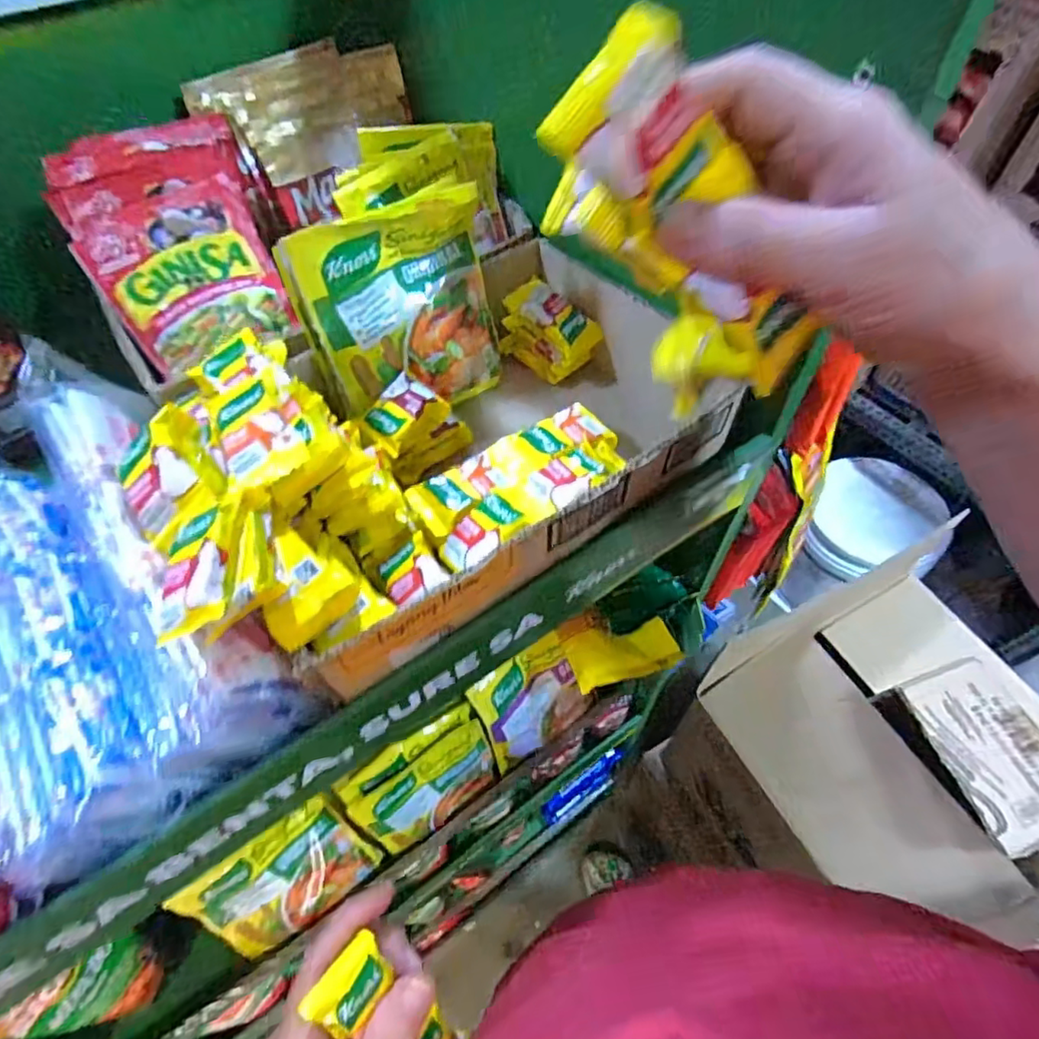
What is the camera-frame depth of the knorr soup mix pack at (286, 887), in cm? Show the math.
Edge pixels: (163, 908), (382, 854)
Actual span across the line of sight ≈ 17.0 cm
Apparent span = √((382 − 163)² + (908 − 854)²) = 226 px
Focal length ≈ 600 px
Distance = focal length × actual span ÷ apparent span = 600 × 17.0 ÷ 226 = 45.1 cm
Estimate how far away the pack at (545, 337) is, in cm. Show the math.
Edge pixels: (503, 300), (587, 364)
Actual span across the line of sight ≈ 7.2 cm
Apparent span = √((587 − 503)² + (364 − 300)²) = 106 px
Distance = focal length × actual span ÷ apparent span = 600 × 7.2 ÷ 106 = 40.8 cm
